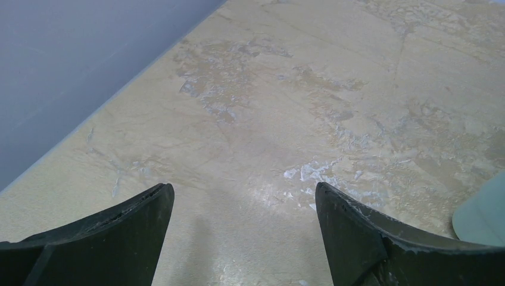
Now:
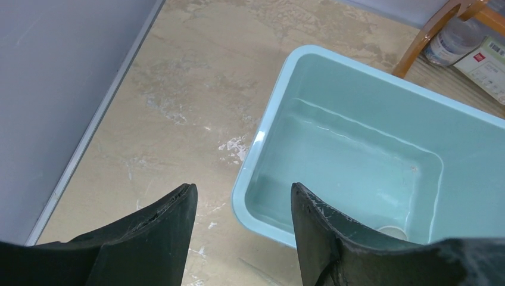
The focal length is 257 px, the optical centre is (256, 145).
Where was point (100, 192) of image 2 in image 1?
[54, 208]
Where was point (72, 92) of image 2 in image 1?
[86, 54]
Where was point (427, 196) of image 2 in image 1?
out of view
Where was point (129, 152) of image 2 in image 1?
[130, 151]
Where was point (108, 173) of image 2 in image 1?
[83, 177]
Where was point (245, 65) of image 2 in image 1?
[344, 59]
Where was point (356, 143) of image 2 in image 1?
out of view
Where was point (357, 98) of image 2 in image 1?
out of view
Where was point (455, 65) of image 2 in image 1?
out of view
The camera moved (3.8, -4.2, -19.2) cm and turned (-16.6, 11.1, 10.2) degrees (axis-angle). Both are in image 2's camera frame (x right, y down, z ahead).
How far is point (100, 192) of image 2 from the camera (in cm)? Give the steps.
Match in image 1: (54, 208)
Lens distortion: small
Without the rotation = (54, 208) rotated by (16.6, -11.1, -10.2) degrees = (-16, 181)
Parallax in x = -16 - 100 = -116 px
Pixels from centre = -16 - 256 = -272 px
Depth = (focal length * move right - pixels from centre * move ahead) / parallax = (257 * 3.8 - (-272) * (-19.2)) / (-116) = (976.6 - 5222.4) / (-116) = -4245.8 / (-116) = 36.6 cm
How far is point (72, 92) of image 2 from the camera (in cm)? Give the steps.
Match in image 1: (86, 54)
Lens distortion: small
Without the rotation = (86, 54) rotated by (16.6, -11.1, -10.2) degrees = (-64, -20)
Parallax in x = -64 - 72 = -136 px
Pixels from centre = -64 - 256 = -320 px
Depth = (focal length * move right - pixels from centre * move ahead) / parallax = (257 * 3.8 - (-320) * (-19.2)) / (-136) = (976.6 - 6144) / (-136) = -5167.4 / (-136) = 38.0 cm
